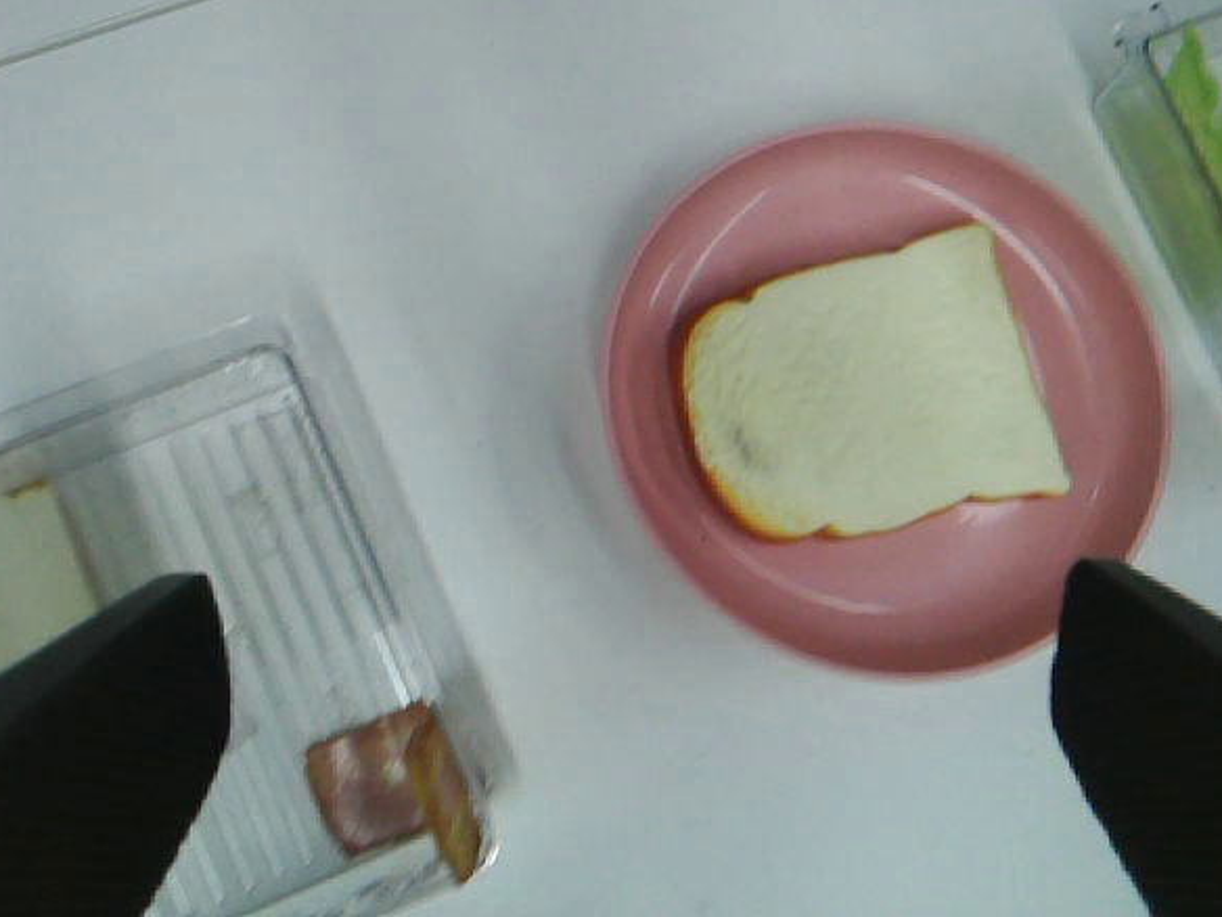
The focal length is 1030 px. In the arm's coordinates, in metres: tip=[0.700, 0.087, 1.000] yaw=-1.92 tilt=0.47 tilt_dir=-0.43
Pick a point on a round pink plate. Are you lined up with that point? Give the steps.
Round pink plate: at (959, 591)
Where the gripper would land: (593, 530)
Offset right in the picture ≈ 0.136 m
Offset up in the picture ≈ -0.020 m
Picture right, in the arm's axes = (cos(yaw), sin(yaw)) = (cos(-1.92), sin(-1.92)) = (-0.342, -0.940)
Picture up, in the arm's axes = (-sin(yaw), cos(yaw)) = (0.940, -0.342)
Move = offset right × picture right + offset up × picture up = 0.136 × (-0.342, -0.940) + (-0.020) × (0.940, -0.342) = (-0.065, -0.121) m
Goal = tip + move = (0.700, 0.087) + (-0.065, -0.121) = (0.635, -0.034) m
Length of the move = √((-0.065)² + (-0.121)²) = 0.137 m
Lined up (within 0.02 m)? 0.137 ≥ 0.02, so no
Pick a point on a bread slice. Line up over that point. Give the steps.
Bread slice: at (861, 394)
Where the gripper would land: (593, 530)
Offset right in the picture ≈ 0.096 m
Offset up in the picture ≈ 0.052 m
Picture right, in the arm's axes = (cos(yaw), sin(yaw)) = (cos(-1.92), sin(-1.92)) = (-0.342, -0.940)
Picture up, in the arm's axes = (-sin(yaw), cos(yaw)) = (0.940, -0.342)
Move = offset right × picture right + offset up × picture up = 0.096 × (-0.342, -0.940) + 0.052 × (0.940, -0.342) = (0.016, -0.108) m
Goal = tip + move = (0.700, 0.087) + (0.016, -0.108) = (0.716, -0.021) m
Length of the move = √(0.016² + (-0.108)²) = 0.109 m
Already lined up (within 0.02 m)? 0.109 ≥ 0.02, so no
